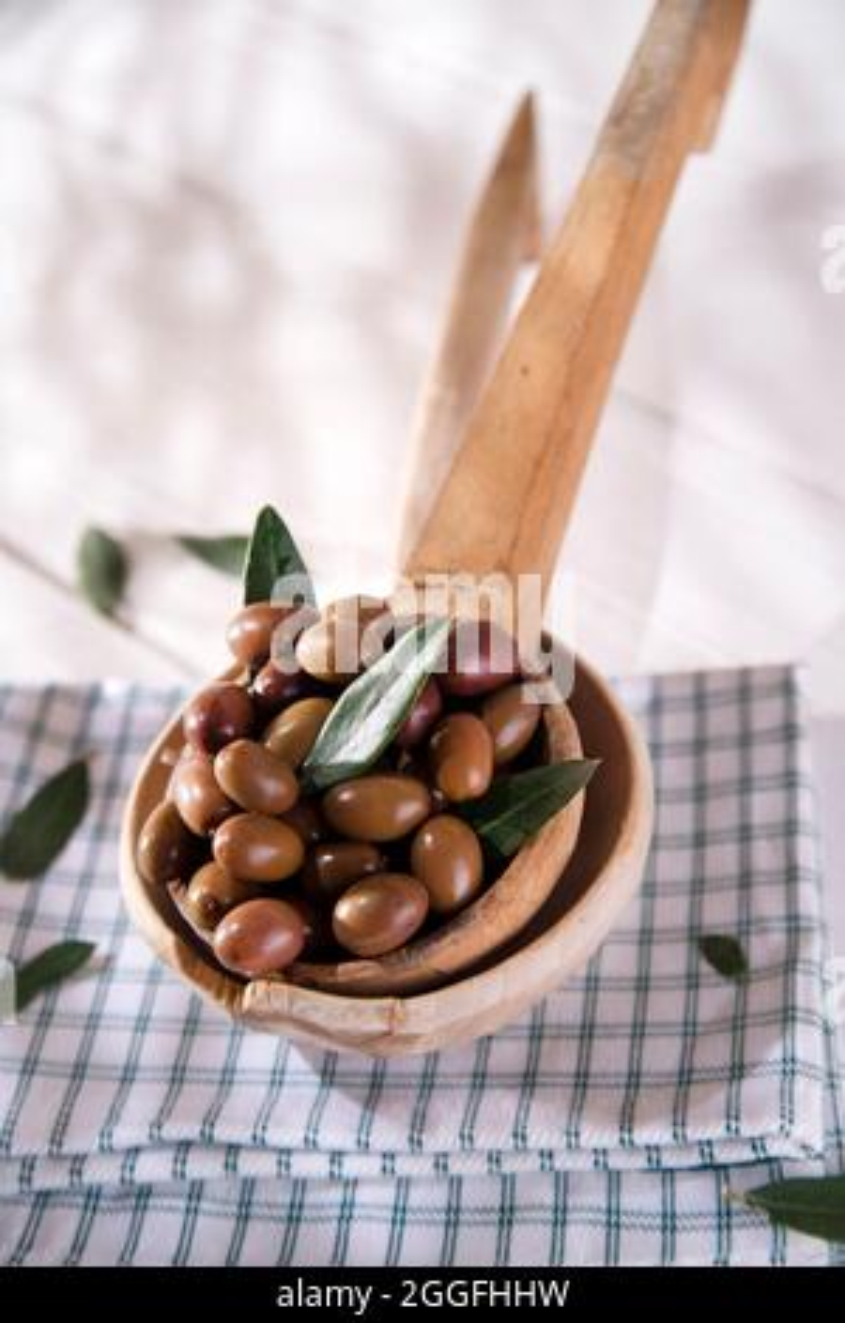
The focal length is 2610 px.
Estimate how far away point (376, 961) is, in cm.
52.2
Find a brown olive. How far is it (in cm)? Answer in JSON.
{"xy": [378, 806], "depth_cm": 52.7}
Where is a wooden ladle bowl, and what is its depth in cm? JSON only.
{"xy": [488, 975], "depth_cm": 52.5}
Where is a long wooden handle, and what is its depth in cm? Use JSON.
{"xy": [474, 313], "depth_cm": 73.2}
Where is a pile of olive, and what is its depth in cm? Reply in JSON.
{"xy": [347, 828], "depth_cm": 53.0}
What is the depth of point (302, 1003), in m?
0.52
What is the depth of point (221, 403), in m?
0.79
